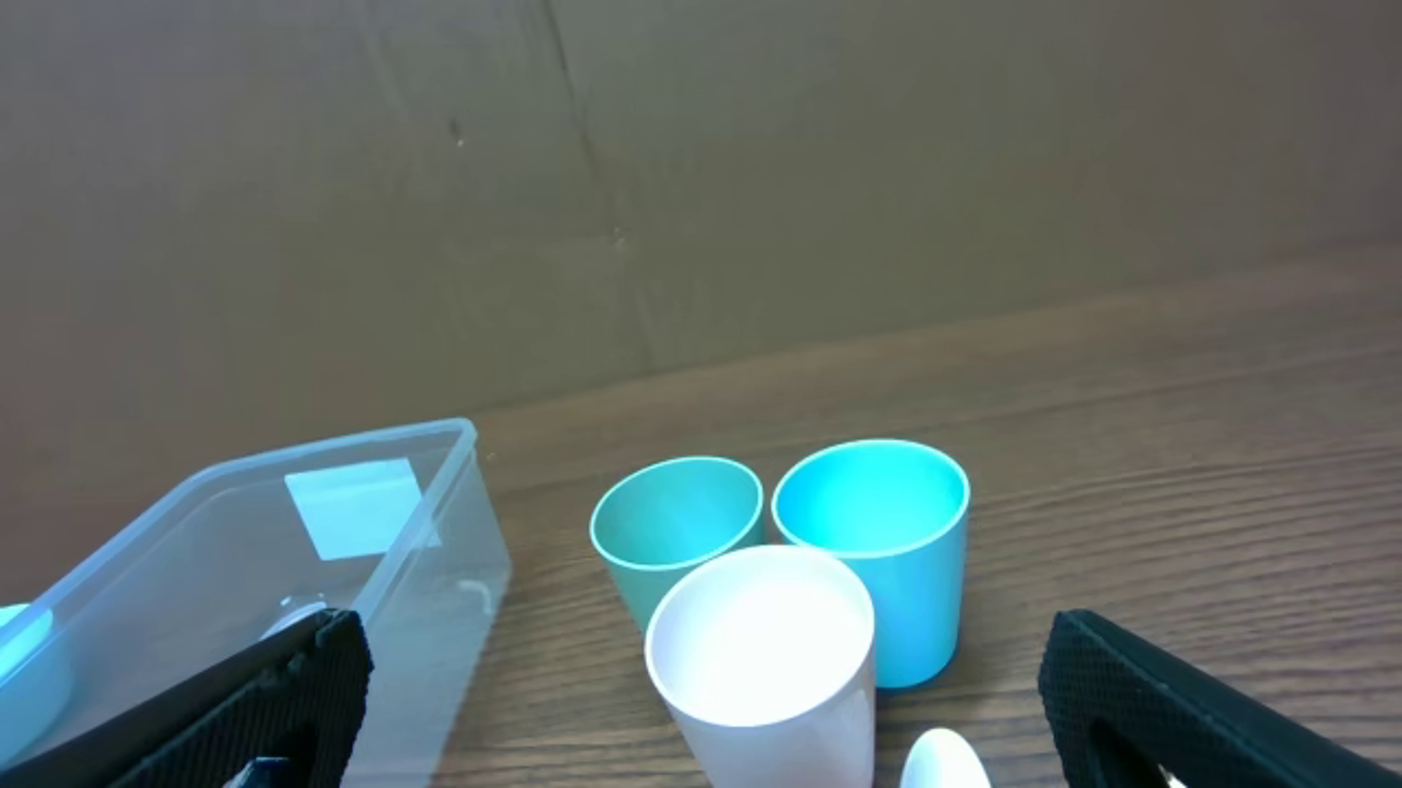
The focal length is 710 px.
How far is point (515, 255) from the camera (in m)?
0.593
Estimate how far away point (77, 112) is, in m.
0.560
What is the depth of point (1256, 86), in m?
0.501
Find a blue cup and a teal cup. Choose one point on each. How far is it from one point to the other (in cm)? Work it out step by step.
Blue cup: at (872, 495), depth: about 31.9 cm
Teal cup: at (673, 517), depth: about 33.8 cm
Gap in the image plane: about 9.1 cm
Depth gap = 33.8 - 31.9 = 1.9 cm
Distance = sqrt(gap in the image plane^2 + depth gap^2) = sqrt(9.1^2 + 1.9^2) = 9.3 cm
